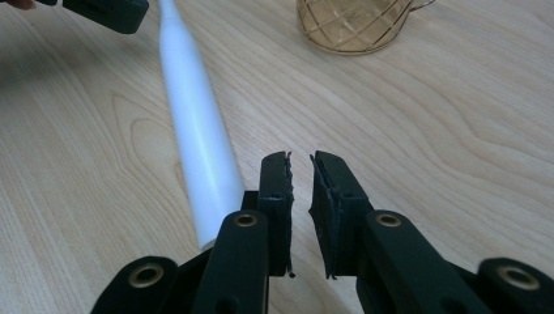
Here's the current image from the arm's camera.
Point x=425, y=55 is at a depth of 17 cm.
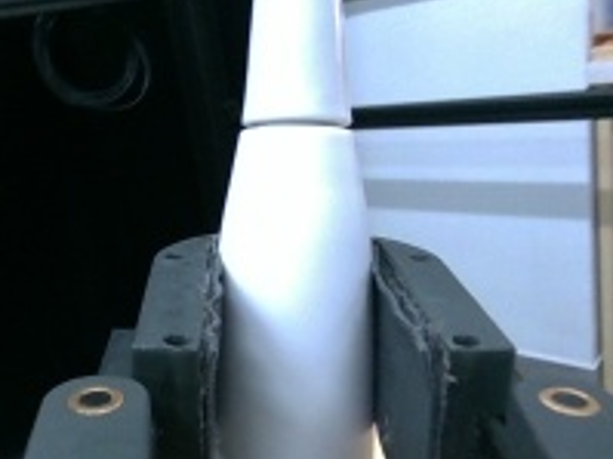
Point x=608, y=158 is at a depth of 135 cm.
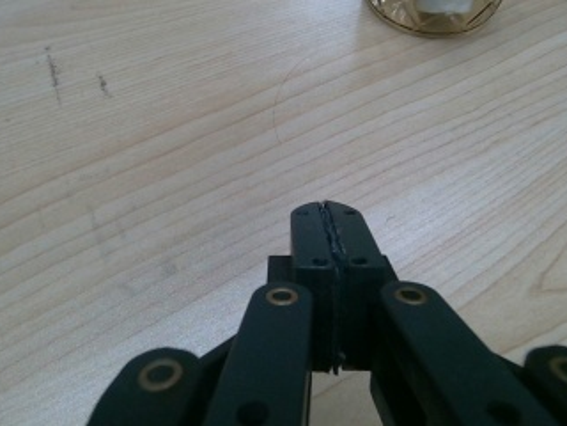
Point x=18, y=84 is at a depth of 18 cm.
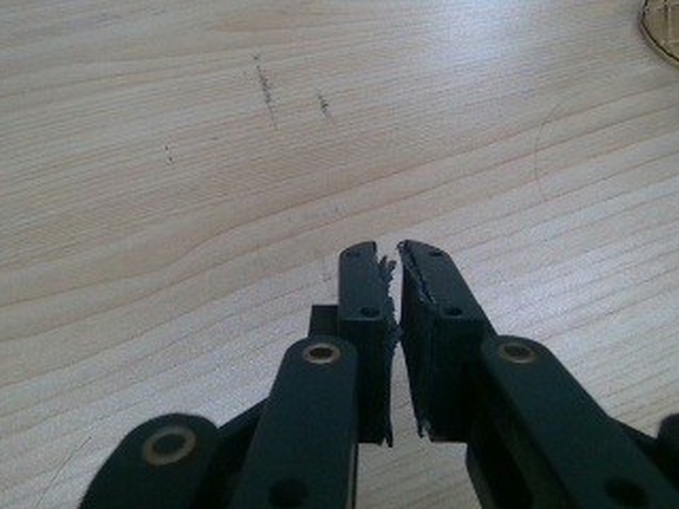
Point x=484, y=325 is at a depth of 7 cm.
